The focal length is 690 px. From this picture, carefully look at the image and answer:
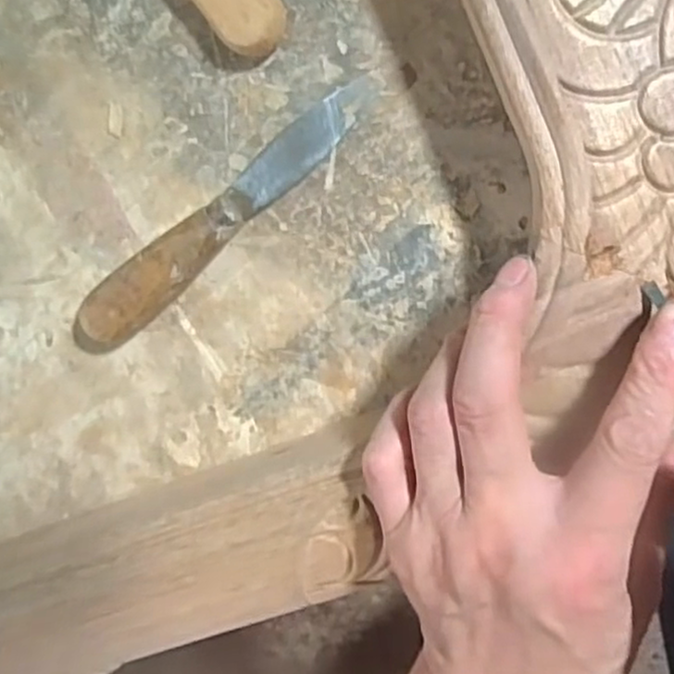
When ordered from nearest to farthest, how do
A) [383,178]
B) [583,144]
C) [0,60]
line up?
[583,144]
[383,178]
[0,60]

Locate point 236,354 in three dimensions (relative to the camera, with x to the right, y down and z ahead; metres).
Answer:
(-0.044, 0.005, 0.321)

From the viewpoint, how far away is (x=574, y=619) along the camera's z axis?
0.747 feet

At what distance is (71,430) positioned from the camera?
35.0cm

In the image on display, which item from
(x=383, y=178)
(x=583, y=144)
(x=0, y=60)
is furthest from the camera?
(x=0, y=60)

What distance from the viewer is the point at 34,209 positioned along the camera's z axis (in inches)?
13.02

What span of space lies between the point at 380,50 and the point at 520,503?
183mm

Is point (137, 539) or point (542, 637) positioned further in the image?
point (137, 539)

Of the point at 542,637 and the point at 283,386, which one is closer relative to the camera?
the point at 542,637

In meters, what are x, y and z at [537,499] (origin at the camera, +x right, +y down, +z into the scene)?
(0.065, 0.050, 0.233)

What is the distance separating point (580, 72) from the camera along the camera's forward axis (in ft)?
0.735

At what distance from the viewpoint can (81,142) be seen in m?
0.317

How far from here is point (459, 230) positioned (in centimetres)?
28.5

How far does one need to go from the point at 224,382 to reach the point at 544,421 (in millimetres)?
143

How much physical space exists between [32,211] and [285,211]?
0.408 feet

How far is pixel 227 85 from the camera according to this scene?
0.295m

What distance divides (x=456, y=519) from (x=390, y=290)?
9.9 centimetres

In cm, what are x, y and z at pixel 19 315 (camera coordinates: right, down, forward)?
(-15.0, -1.4, 34.5)

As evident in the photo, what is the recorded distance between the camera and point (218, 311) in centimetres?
31.8

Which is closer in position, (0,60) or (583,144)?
(583,144)

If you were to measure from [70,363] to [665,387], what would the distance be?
259 mm

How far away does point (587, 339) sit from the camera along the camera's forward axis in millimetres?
245

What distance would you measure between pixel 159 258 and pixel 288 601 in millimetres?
151
